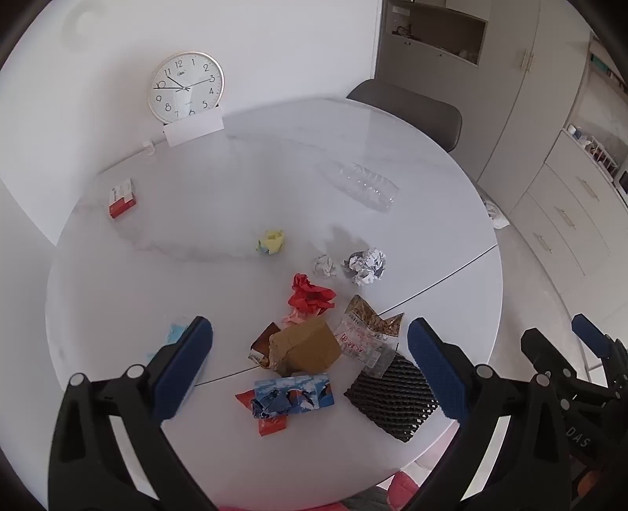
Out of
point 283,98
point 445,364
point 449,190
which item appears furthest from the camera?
point 283,98

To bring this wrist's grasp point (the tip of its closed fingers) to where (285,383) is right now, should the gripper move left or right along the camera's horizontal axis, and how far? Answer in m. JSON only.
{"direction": "left", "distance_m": 0.029}

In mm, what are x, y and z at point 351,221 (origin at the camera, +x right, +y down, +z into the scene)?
(79, -64, 449)

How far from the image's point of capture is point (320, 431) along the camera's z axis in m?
0.260

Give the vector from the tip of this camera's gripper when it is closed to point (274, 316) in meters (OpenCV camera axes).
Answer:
(-0.052, 0.056, 0.219)

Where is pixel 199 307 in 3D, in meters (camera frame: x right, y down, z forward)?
(-0.178, 0.083, 0.354)

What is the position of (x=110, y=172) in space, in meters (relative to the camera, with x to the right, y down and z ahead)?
(-0.685, -0.285, 0.579)

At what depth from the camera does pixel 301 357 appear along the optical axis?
27.2 centimetres

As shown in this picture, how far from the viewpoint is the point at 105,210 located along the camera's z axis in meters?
0.479

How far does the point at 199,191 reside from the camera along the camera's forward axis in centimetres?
49.7

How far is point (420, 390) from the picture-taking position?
0.267m

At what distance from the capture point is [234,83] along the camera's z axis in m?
0.608

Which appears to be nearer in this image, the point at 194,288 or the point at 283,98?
the point at 194,288

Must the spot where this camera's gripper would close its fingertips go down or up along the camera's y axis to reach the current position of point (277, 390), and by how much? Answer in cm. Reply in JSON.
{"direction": "down", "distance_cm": 12.7}

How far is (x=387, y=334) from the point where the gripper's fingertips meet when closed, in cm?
20.2

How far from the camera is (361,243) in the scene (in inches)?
16.58

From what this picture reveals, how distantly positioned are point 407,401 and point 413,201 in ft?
1.298

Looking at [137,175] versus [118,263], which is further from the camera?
[137,175]

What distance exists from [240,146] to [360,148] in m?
0.326

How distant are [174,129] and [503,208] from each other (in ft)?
6.965

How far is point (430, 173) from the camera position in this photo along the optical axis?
540 mm

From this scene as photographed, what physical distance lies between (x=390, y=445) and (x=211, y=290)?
14.36 inches

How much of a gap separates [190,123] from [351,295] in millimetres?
667

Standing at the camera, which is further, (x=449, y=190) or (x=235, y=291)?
(x=449, y=190)

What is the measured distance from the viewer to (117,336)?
0.313 meters

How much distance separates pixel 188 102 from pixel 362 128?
54.5 centimetres

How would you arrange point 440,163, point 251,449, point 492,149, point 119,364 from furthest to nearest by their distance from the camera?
point 492,149, point 440,163, point 119,364, point 251,449
